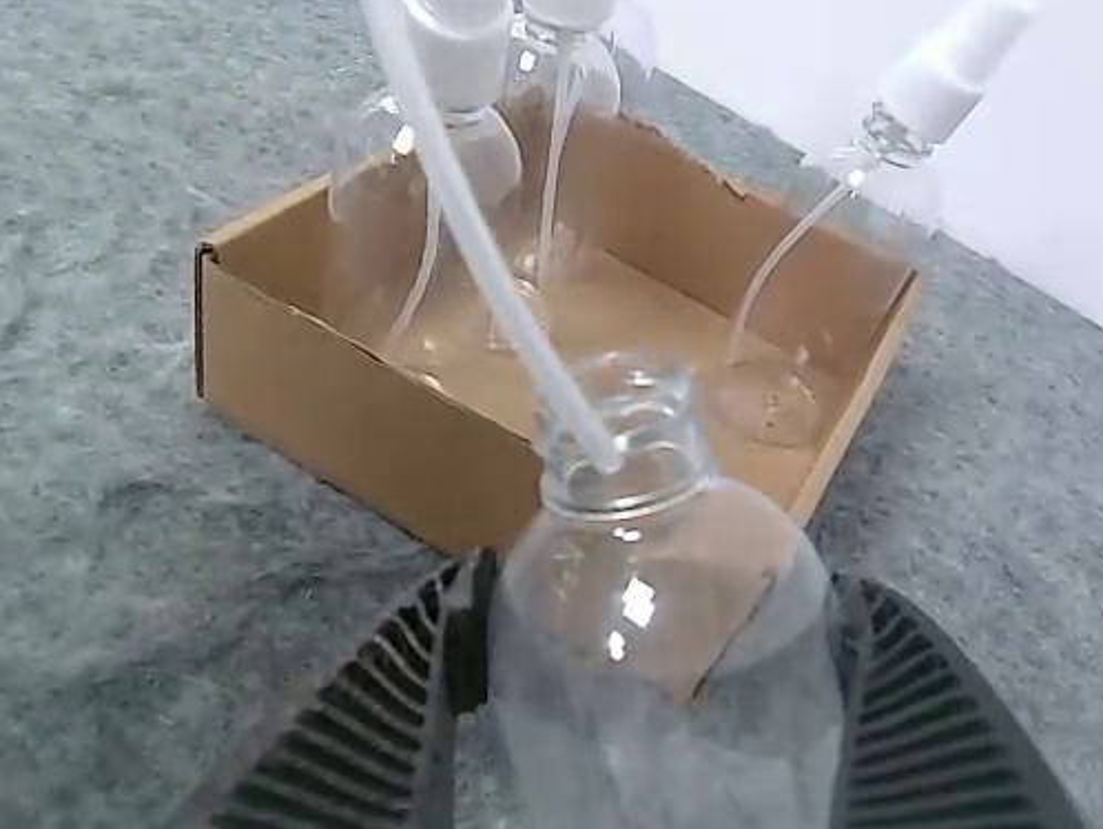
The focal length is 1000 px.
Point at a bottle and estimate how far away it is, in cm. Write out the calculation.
Pixel: (665, 686)
Endpoints: (492, 635), (831, 635)
Size in pixels = 831 - 492 = 339 px
Physical size: about 4.3 cm
Depth = focal length * physical size / size in pixels = 1000 * 4.3 / 339 = 12.7 cm
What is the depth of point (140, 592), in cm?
22.1
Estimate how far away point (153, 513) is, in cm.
23.6
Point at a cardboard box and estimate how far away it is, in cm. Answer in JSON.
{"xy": [291, 369], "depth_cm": 23.6}
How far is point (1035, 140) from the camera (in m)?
0.421
